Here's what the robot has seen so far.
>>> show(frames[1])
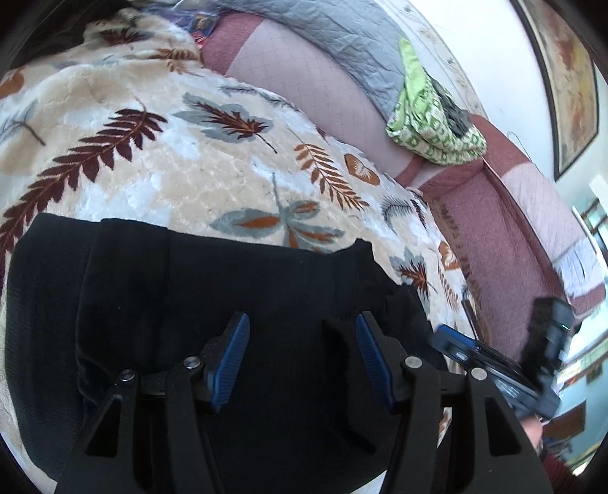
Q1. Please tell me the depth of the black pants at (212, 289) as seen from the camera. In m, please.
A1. 0.113

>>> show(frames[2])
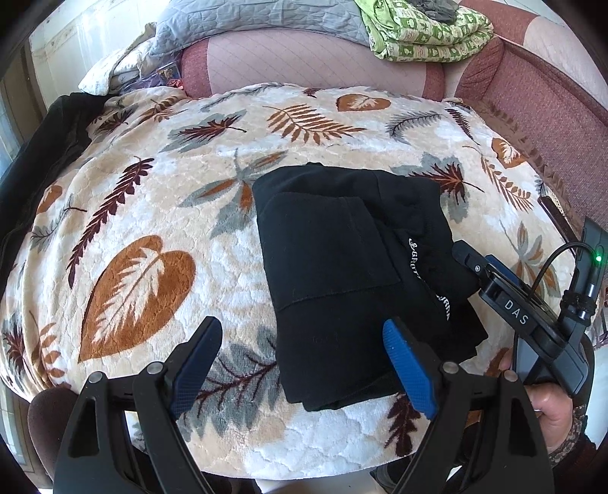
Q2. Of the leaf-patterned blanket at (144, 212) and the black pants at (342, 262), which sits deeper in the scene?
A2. leaf-patterned blanket

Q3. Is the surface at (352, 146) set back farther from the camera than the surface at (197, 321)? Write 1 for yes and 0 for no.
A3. 1

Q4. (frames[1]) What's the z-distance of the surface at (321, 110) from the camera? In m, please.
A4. 0.526

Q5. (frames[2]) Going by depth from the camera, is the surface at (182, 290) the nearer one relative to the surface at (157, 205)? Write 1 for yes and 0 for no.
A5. 1

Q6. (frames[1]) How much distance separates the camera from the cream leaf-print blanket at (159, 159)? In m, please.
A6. 0.163

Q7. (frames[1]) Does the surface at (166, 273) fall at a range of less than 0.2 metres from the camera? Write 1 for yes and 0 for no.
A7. 1

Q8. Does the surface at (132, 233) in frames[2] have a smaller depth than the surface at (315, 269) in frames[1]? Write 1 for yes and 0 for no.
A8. 0

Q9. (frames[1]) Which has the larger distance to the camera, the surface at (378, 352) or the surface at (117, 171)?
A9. surface at (117, 171)

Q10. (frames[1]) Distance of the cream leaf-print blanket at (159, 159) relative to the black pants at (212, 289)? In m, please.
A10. 0.138

